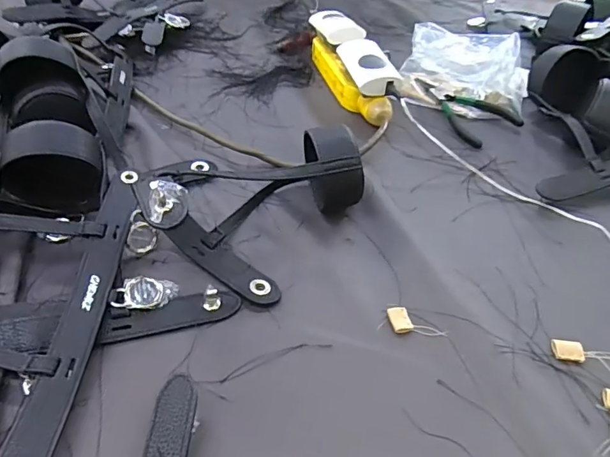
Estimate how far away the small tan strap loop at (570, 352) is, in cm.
33.2
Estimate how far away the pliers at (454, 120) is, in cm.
58.2
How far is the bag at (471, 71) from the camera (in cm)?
59.9
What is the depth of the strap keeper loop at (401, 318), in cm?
34.8
